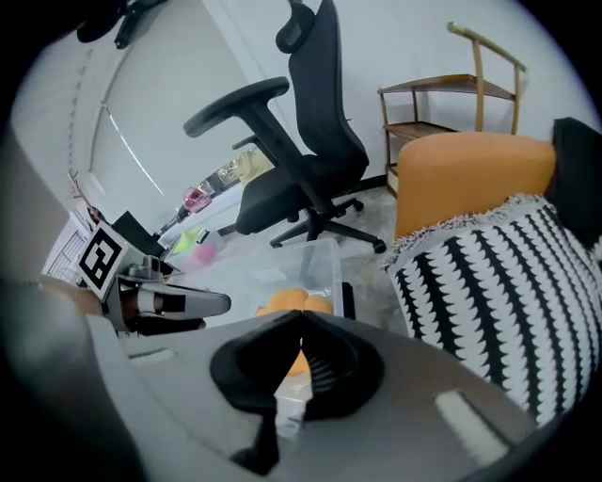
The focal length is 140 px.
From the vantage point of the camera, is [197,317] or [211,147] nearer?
[197,317]

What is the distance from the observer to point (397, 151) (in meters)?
0.828

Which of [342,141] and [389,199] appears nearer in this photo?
[342,141]

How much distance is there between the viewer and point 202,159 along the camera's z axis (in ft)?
3.655

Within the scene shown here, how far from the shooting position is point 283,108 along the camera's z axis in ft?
2.552

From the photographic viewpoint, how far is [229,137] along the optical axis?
38.96 inches

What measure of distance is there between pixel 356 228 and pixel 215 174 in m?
1.438

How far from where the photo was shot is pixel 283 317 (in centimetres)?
9.1

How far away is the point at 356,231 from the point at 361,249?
0.336 feet

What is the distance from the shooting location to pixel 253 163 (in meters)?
1.031

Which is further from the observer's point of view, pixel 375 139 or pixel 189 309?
pixel 375 139

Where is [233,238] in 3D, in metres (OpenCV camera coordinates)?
(-0.733, -0.020, 1.401)

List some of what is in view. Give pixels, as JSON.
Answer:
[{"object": "orange seat", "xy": [470, 174]}, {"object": "wooden shelf", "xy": [440, 84]}]

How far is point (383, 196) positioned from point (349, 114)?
646 mm

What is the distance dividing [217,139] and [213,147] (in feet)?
0.280

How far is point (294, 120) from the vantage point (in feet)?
2.717

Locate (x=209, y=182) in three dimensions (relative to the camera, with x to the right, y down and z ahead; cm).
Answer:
(-102.5, -63.5, 131.5)

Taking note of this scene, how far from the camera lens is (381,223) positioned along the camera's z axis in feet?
2.612
